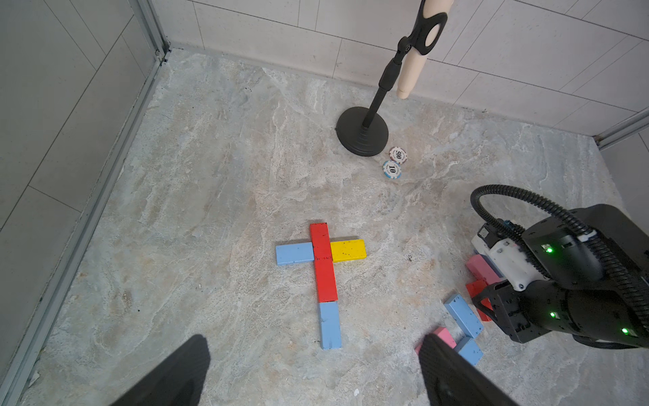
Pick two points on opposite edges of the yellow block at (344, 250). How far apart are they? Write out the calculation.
Physical size ≈ 5.5 cm
Edges: (332, 252), (364, 248)
Apparent size = √((364 − 332)² + (252 − 248)²) = 32 px
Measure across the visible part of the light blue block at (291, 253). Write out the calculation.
Physical size ≈ 5.8 cm
Edges: (276, 255), (313, 251)
Apparent size = √((313 − 276)² + (255 − 251)²) = 37 px
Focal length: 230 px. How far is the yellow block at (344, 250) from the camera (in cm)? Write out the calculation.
Depth = focal length × physical size ÷ apparent size = 230 × 5.5 ÷ 32 = 39.5 cm
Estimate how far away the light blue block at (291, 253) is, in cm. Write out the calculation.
Depth = focal length × physical size ÷ apparent size = 230 × 5.8 ÷ 37 = 36.1 cm
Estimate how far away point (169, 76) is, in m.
0.453
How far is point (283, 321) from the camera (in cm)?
33.3
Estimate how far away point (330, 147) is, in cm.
45.1
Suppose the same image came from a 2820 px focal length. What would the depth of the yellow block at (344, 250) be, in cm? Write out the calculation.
Depth = focal length × physical size ÷ apparent size = 2820 × 5.5 ÷ 32 = 484.7 cm
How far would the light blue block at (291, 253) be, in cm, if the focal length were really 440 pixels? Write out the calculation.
Depth = focal length × physical size ÷ apparent size = 440 × 5.8 ÷ 37 = 69.0 cm
